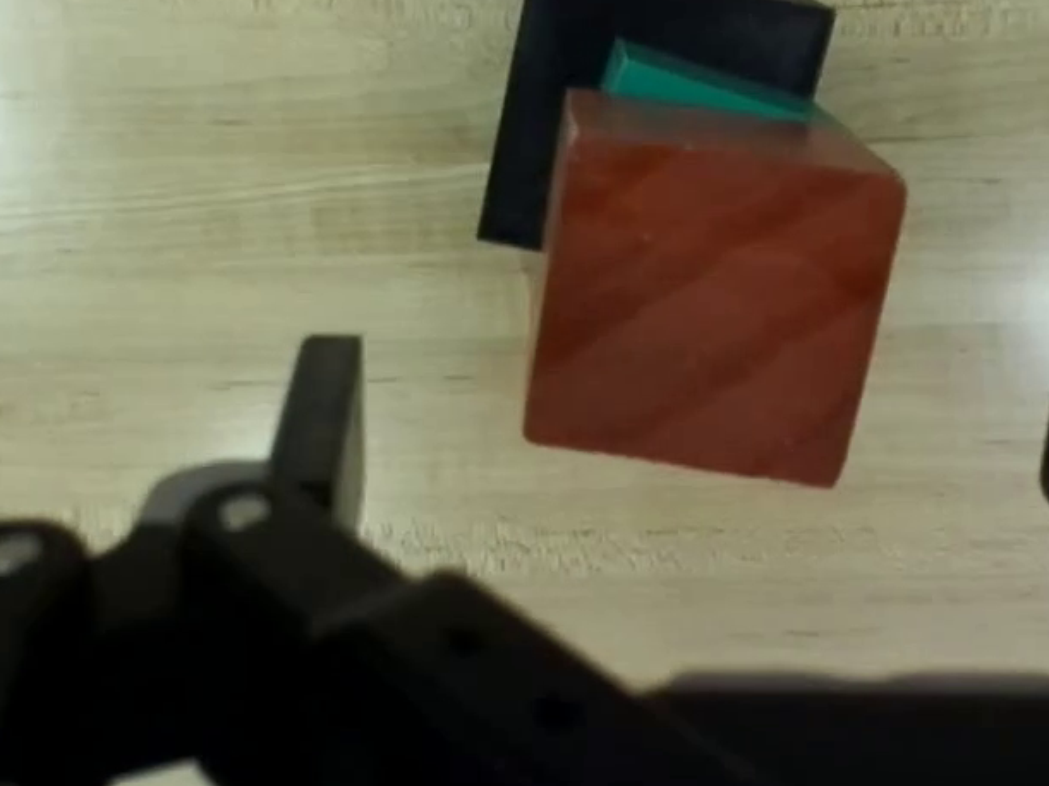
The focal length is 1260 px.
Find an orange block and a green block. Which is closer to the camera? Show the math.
Orange block: pixel (725, 215), depth ≈ 18.3 cm
Green block: pixel (649, 78), depth ≈ 23.2 cm
Comparison: 18.3 < 23.2
Closer: orange block
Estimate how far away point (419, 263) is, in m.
0.362
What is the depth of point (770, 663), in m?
0.388
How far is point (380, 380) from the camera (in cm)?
37.4
